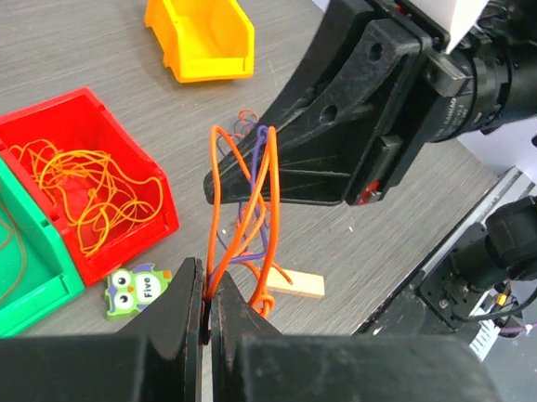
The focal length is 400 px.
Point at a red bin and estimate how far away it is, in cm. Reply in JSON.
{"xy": [72, 121], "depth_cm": 44.8}
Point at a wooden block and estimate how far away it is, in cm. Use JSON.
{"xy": [307, 287], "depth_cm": 47.3}
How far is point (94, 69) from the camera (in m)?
0.559
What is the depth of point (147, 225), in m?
0.415
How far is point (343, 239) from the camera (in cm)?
54.2
